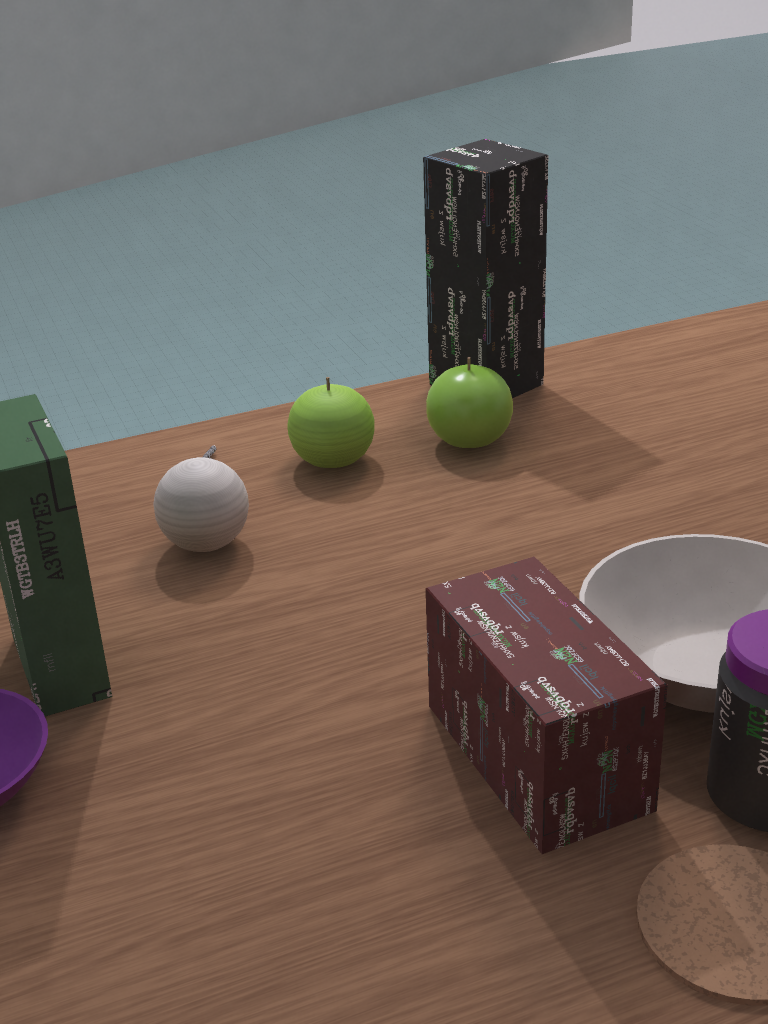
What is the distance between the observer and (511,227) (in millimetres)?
1028

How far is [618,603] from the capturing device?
2.640 feet

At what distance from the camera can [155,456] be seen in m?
1.045

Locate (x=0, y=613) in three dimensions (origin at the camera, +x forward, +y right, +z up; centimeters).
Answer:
(86.6, -25.0, -6.6)

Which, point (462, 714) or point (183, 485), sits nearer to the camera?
point (462, 714)

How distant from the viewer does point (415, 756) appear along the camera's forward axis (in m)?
0.730

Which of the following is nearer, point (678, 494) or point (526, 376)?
point (678, 494)

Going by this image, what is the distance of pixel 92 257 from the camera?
3.838m

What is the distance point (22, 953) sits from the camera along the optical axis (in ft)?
2.045

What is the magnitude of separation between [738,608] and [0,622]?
1.534ft

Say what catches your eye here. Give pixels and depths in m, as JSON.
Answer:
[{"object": "ball", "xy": [201, 504], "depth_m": 0.880}, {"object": "box", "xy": [487, 260], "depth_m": 1.023}]

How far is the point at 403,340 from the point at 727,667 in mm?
2630

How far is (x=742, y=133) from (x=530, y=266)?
3.937 metres

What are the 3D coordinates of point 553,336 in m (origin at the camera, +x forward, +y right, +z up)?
(3.212, 0.410, 0.425)

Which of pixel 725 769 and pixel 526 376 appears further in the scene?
pixel 526 376

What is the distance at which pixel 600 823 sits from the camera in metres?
0.670

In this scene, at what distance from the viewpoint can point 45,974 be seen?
0.612 metres

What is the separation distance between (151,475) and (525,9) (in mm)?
4992
